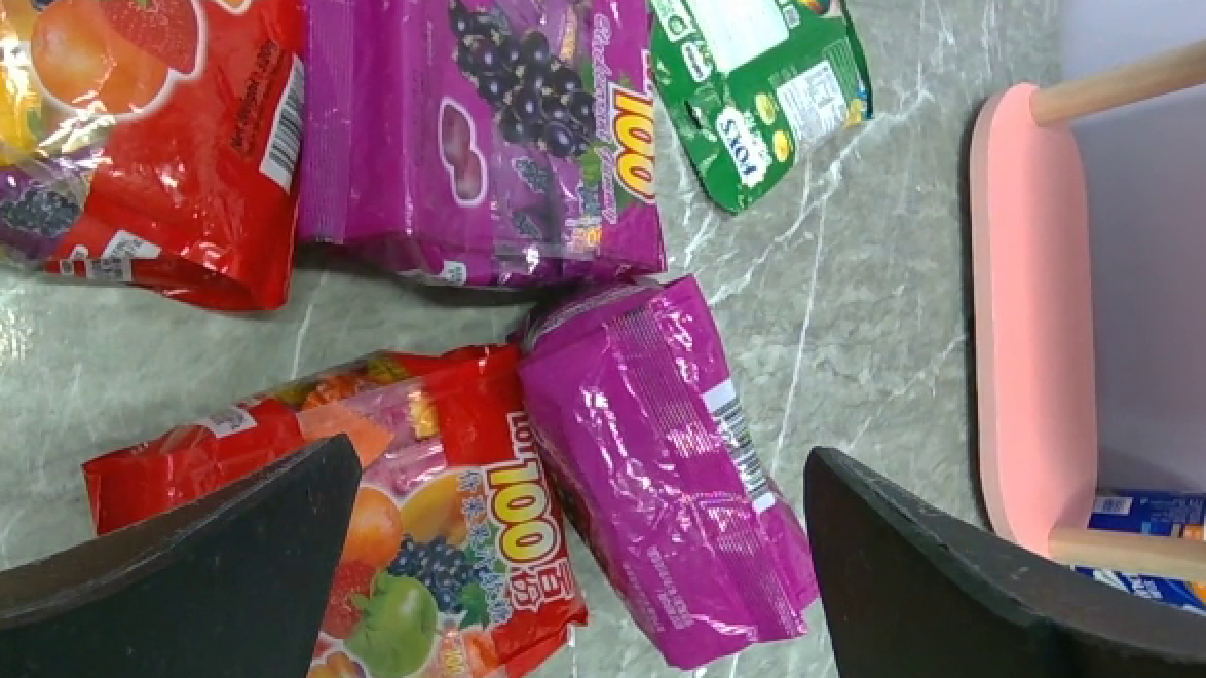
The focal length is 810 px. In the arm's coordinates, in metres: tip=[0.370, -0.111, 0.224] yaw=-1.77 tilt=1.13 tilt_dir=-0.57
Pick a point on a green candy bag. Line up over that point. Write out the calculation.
Green candy bag: at (759, 60)
Spot straight below the gripper: (265, 458)
Gap right in the picture ≈ 0.246 m
Gap up in the picture ≈ 0.230 m
Picture right, in the arm's axes = (cos(yaw), sin(yaw)) = (cos(-1.77), sin(-1.77)) = (-0.198, -0.980)
Picture up, in the arm's axes = (-sin(yaw), cos(yaw)) = (0.980, -0.198)
Move = gap right * picture right + gap up * picture up = 0.246 * (-0.198, -0.980) + 0.230 * (0.980, -0.198) = (0.177, -0.287) m
New position = tip + move = (0.370, -0.111) + (0.177, -0.287) = (0.547, -0.398) m
Length of the move = sqrt(0.177^2 + (-0.287)^2) = 0.337 m
Lined up before moving (within 0.02 m)? 0.337 >= 0.02, so no
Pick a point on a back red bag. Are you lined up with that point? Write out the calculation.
Back red bag: at (128, 72)
Spot straight below the gripper: (265, 458)
Gap right in the picture ≈ -0.063 m
Gap up in the picture ≈ 0.112 m
Picture right, in the arm's axes = (cos(yaw), sin(yaw)) = (cos(-1.77), sin(-1.77)) = (-0.198, -0.980)
Picture up, in the arm's axes = (-sin(yaw), cos(yaw)) = (0.980, -0.198)
Move = gap right * picture right + gap up * picture up = -0.063 * (-0.198, -0.980) + 0.112 * (0.980, -0.198) = (0.122, 0.040) m
New position = tip + move = (0.370, -0.111) + (0.122, 0.040) = (0.492, -0.071) m
Length of the move = sqrt(0.122^2 + 0.040^2) = 0.128 m
Lined up (within 0.02 m)? 0.128 >= 0.02, so no
